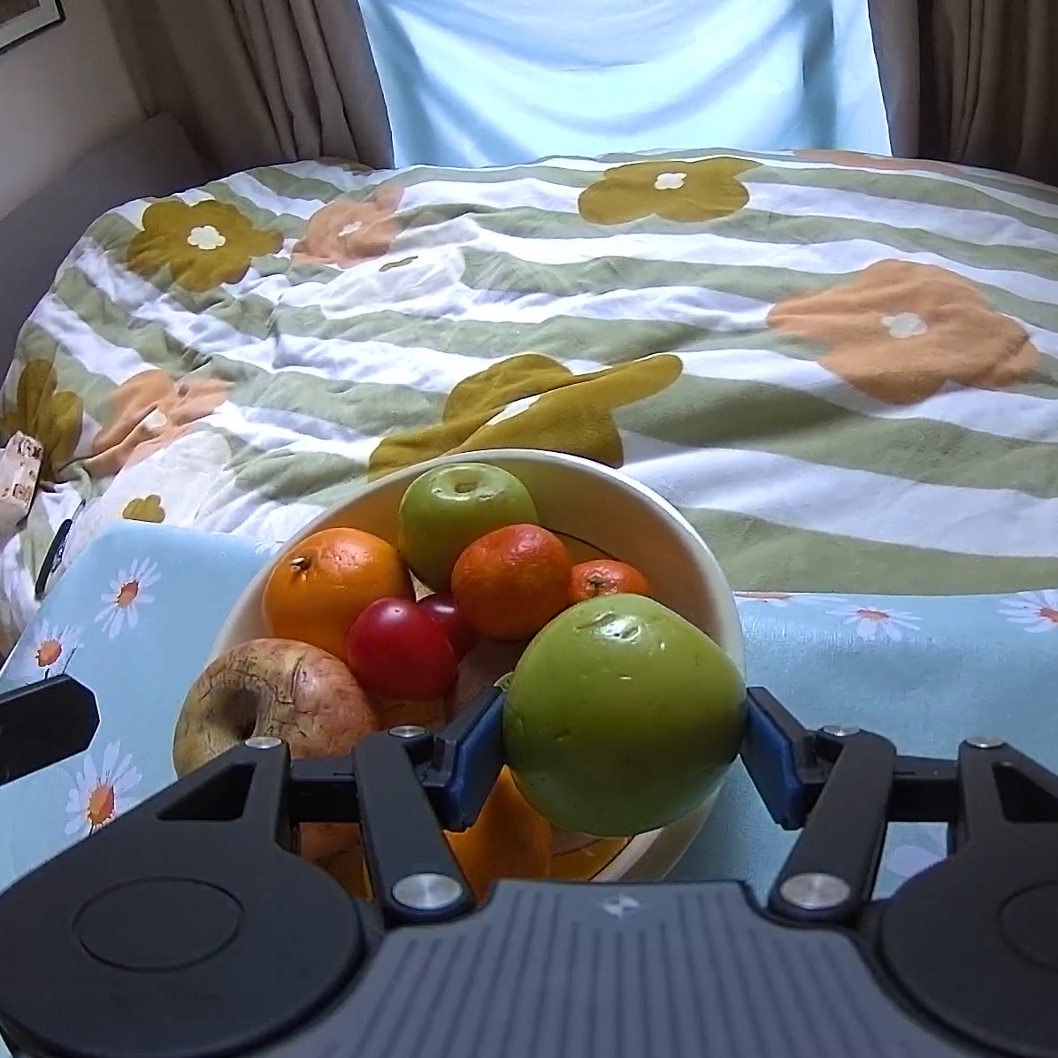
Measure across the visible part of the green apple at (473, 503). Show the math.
Actual span ≈ 5.0 cm
Opposite edges: (402, 555), (513, 475)
Apparent span = √((513 − 402)² + (555 − 475)²) = 137 px
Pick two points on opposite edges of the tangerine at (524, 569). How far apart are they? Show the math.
Actual span ≈ 3.9 cm
Opposite edges: (465, 621), (560, 539)
Apparent span = √((560 − 465)² + (621 − 539)²) = 125 px
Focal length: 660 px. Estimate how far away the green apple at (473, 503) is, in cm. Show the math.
Distance = focal length × actual span / apparent span = 660 × 5.0 / 137 = 24.1 cm
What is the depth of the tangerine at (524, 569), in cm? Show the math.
Distance = focal length × actual span / apparent span = 660 × 3.9 / 125 = 20.6 cm
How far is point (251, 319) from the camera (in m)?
0.898
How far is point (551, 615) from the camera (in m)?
0.199
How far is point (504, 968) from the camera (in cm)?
4.7
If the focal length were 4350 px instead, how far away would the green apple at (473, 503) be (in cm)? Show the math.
Distance = focal length × actual span / apparent span = 4350 × 5.0 / 137 = 158.8 cm
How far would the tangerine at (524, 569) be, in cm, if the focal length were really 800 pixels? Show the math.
Distance = focal length × actual span / apparent span = 800 × 3.9 / 125 = 25.0 cm
